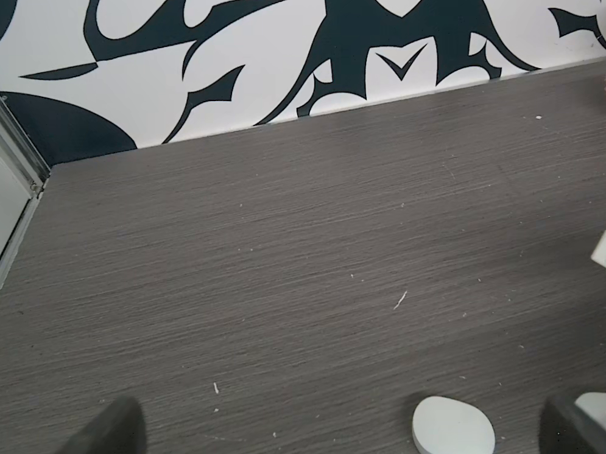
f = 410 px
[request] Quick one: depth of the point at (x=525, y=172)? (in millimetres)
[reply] 495
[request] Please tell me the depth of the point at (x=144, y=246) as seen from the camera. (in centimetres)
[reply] 51.5
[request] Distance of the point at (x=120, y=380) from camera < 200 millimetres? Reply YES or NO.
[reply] NO
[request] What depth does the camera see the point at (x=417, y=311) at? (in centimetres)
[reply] 40.1
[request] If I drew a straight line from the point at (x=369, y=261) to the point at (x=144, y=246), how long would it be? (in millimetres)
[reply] 273
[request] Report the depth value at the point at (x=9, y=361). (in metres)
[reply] 0.440
